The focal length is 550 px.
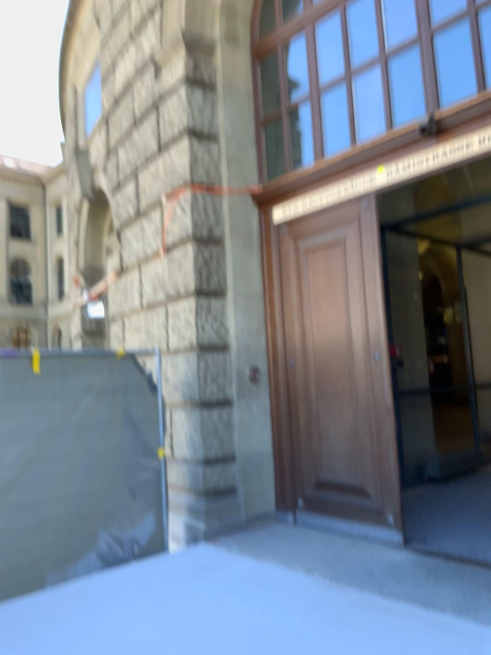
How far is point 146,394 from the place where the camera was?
4.91 metres

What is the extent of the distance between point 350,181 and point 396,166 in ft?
1.51

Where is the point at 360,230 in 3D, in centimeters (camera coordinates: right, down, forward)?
(95, -79, 462)

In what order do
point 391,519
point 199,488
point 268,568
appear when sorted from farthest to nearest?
1. point 199,488
2. point 391,519
3. point 268,568

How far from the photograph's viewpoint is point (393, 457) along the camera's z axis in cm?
443

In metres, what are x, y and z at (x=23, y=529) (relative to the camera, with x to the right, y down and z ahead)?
(-1.73, 1.58, 4.28)

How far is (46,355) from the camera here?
433 centimetres

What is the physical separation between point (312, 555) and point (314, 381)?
146 centimetres

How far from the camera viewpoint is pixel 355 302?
468 centimetres

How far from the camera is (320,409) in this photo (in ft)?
16.1

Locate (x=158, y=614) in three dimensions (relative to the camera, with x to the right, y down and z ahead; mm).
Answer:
(-524, 1719, 3301)

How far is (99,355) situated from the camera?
4.68 meters

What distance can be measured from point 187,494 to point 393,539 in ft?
5.98

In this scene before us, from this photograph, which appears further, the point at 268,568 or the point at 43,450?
the point at 43,450

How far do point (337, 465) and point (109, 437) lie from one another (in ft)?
6.47

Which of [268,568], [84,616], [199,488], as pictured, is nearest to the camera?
[84,616]

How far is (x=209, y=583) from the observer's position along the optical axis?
3748 millimetres

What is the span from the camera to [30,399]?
4.26m

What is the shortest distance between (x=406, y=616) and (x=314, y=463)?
196cm

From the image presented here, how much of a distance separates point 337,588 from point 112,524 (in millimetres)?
2161

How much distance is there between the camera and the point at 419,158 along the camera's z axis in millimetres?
4172

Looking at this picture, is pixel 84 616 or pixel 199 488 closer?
pixel 84 616

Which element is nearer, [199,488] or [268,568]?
[268,568]
